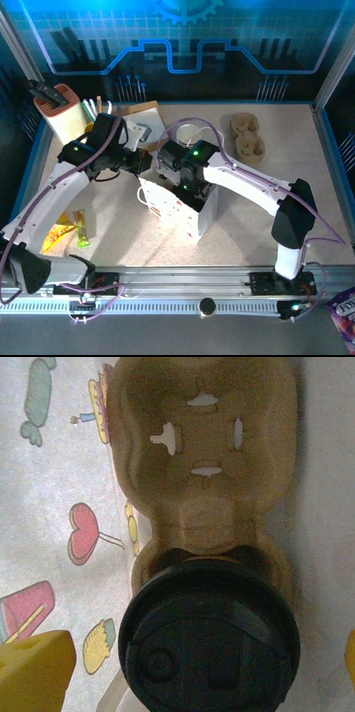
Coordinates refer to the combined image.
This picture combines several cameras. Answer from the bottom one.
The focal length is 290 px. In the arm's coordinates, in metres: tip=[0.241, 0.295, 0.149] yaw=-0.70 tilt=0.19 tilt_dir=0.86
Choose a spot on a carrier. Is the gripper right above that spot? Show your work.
Carrier: at (204, 454)
Spot straight below the gripper: (209, 602)
Offset right in the image ≈ -0.001 m
Offset up in the image ≈ 0.060 m
Image right, in the arm's axes = (cos(yaw), sin(yaw)) = (cos(-0.70), sin(-0.70)) = (0.765, -0.644)
Image up, in the arm's axes = (-sin(yaw), cos(yaw)) = (0.644, 0.765)
Move = offset right × image right + offset up × image up = -0.001 × (0.765, -0.644) + 0.060 × (0.644, 0.765) = (0.038, 0.047) m
New position = tip + move = (0.241, 0.295) + (0.038, 0.047) = (0.279, 0.342) m
Distance to move = √(0.038² + 0.047²) = 0.060 m
Lined up (within 0.02 m)? 0.060 ≥ 0.02, so no
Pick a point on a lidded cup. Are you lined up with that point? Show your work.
Lidded cup: at (208, 634)
Spot straight below the gripper: (209, 602)
Offset right in the image ≈ -0.001 m
Offset up in the image ≈ -0.015 m
Image right, in the arm's axes = (cos(yaw), sin(yaw)) = (cos(-0.70), sin(-0.70)) = (0.765, -0.644)
Image up, in the arm's axes = (-sin(yaw), cos(yaw)) = (0.644, 0.765)
Move = offset right × image right + offset up × image up = -0.001 × (0.765, -0.644) + (-0.015) × (0.644, 0.765) = (-0.010, -0.011) m
New position = tip + move = (0.241, 0.295) + (-0.010, -0.011) = (0.231, 0.284) m
Distance to move = √((-0.010)² + (-0.011)²) = 0.015 m
Lined up (within 0.02 m)? 0.015 < 0.02, so yes
